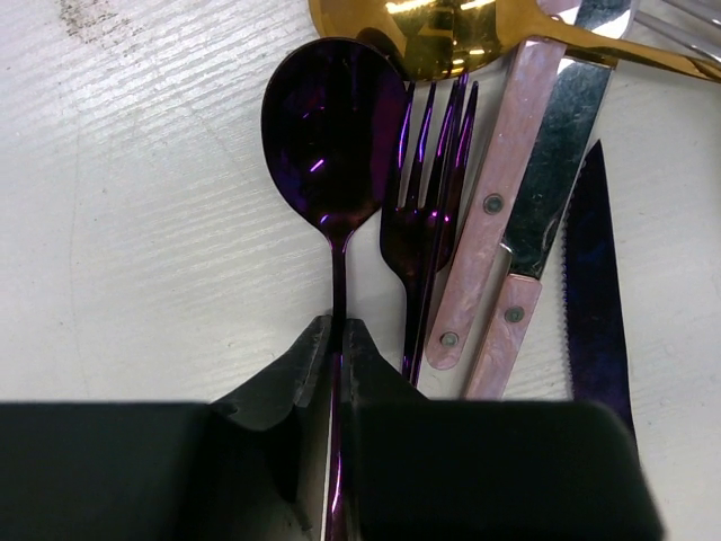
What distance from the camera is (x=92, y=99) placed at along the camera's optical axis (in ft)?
0.405

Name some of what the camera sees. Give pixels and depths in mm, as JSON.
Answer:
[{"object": "purple spoon", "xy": [332, 135], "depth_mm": 116}, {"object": "table", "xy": [147, 225], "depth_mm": 136}, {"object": "purple fork", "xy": [434, 192], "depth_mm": 128}, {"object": "gold spoon", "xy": [439, 28], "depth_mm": 112}]

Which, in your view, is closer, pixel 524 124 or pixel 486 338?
pixel 524 124

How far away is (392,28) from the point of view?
11.2 centimetres

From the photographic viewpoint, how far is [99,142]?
127mm

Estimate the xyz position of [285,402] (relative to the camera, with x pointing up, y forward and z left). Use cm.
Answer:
(-2.2, 7.8, 1.2)

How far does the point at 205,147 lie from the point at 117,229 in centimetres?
3.9

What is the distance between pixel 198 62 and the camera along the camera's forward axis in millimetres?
120

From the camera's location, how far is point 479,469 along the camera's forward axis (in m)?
0.030

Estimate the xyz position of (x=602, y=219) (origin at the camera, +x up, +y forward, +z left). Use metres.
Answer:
(0.018, 0.133, -0.075)

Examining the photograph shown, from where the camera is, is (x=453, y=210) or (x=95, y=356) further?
(x=95, y=356)

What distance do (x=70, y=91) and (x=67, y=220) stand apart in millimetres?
38

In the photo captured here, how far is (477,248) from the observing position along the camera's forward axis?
0.440ft

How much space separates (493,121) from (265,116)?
2.45 inches

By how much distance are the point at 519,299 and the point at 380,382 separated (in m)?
0.070

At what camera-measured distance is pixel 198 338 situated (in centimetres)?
15.0

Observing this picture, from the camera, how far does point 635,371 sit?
153mm

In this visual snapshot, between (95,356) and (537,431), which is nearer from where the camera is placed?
(537,431)
